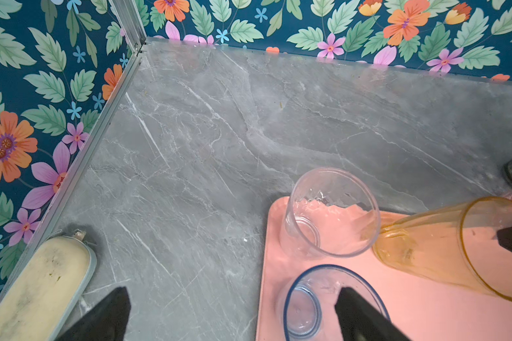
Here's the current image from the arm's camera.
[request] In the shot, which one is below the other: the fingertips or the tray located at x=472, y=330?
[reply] the tray located at x=472, y=330
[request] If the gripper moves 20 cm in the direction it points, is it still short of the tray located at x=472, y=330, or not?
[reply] no
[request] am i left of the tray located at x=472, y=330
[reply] yes
